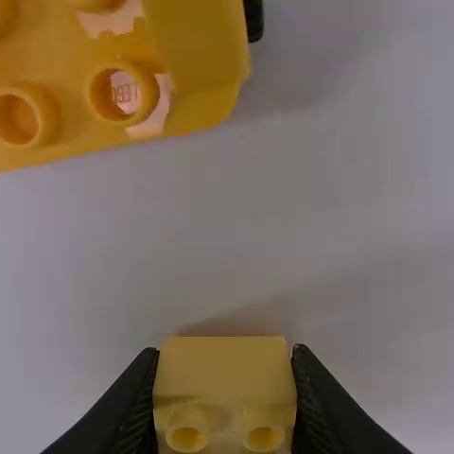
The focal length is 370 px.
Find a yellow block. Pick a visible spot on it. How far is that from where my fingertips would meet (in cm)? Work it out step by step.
Where the fingertips would meet: at (224, 367), depth ~ 9.5 cm
Yellow block: at (225, 390), depth ~ 7.8 cm
Forward = object depth - fingertip depth = 7.8 - 9.5 = -1.7 cm
Right of the fingertips ~ 0.0 cm
Down from the fingertips ~ -0.1 cm
Straight-line distance = sqrt(forward**2 + right**2 + down**2) = sqrt((-1.7)**2 + 0.0**2 + (-0.1)**2) = 1.7 cm
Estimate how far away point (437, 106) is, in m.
0.073
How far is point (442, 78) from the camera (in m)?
0.071
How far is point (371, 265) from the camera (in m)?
0.089
